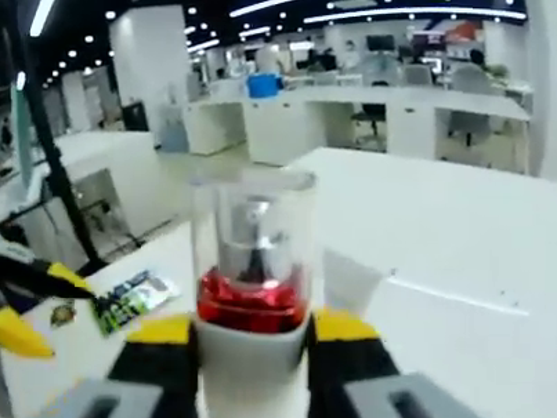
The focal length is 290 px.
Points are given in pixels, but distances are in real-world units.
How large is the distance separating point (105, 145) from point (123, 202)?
1.427 ft

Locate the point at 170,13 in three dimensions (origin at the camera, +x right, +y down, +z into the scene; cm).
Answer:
(-172.7, -323.1, 373.0)

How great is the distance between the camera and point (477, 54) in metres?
2.50

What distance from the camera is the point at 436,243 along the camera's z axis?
1.626 feet

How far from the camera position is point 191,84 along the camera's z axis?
352.9cm

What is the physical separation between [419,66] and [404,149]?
203.5 centimetres

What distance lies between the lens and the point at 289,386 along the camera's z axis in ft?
0.33

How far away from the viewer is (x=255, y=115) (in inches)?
114.01

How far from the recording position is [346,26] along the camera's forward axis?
201.15 inches

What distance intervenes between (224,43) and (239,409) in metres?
5.96

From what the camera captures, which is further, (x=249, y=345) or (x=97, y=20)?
(x=97, y=20)

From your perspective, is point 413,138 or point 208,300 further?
point 413,138

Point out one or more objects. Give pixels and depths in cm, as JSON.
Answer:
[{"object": "bottle", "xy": [252, 324], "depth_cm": 8.5}]

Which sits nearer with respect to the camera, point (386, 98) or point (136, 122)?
point (386, 98)

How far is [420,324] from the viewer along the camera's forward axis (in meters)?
0.35

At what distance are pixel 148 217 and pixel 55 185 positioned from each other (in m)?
1.52

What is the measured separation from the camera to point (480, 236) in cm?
48.2

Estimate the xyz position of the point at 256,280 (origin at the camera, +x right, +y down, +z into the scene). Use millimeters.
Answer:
(-6, 21, 83)
